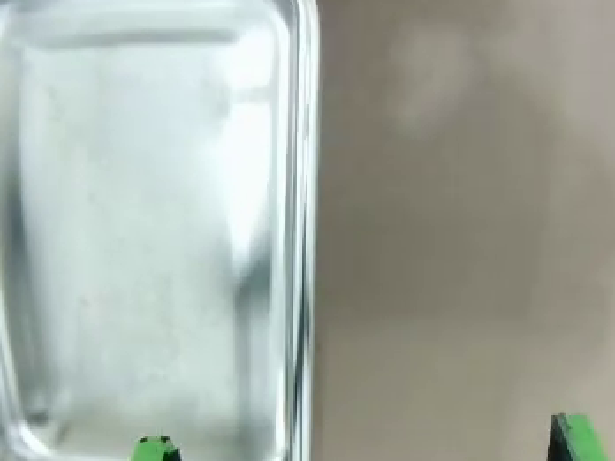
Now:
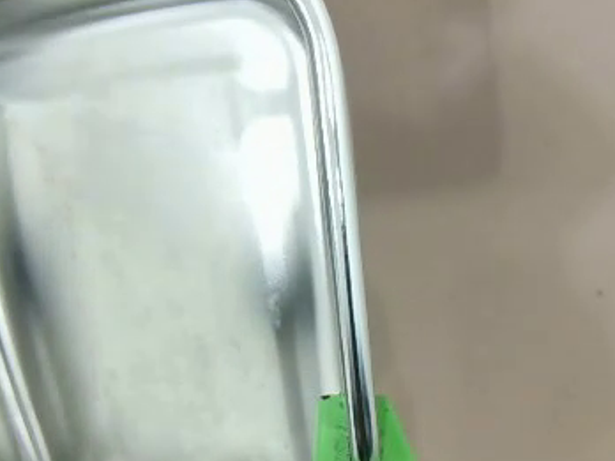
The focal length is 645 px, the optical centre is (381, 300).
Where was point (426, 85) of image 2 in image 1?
[510, 115]
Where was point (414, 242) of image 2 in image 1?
[457, 331]
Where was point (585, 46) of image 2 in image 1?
out of view
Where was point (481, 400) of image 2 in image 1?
out of view
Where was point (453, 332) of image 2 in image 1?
[487, 449]
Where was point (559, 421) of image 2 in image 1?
out of view
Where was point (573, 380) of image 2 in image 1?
out of view
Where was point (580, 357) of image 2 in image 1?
out of view
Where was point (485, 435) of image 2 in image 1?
out of view
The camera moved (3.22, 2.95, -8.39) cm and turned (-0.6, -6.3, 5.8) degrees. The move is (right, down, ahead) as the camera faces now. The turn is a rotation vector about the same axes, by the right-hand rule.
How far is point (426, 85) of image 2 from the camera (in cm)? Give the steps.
In image 1: (510, 115)
Lens distortion: too large to triangulate
Depth: about 25.7 cm
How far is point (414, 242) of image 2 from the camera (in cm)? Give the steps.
In image 1: (457, 331)
Lens distortion: small
Corrected for the turn = (457, 331) rotated by (0.6, 6.3, -5.8) degrees = (532, 313)
Disparity in x = 532 - 414 = 118 px
Pixels from centre = 532 - 381 = 151 px
Depth = (focal length * move right - pixels from centre * move ahead) / disparity = (645 * 3.22 - 151 * (-8.39)) / 118 = (2076.9 - (-1266.89)) / 118 = 3343.79 / 118 = 28.3 cm
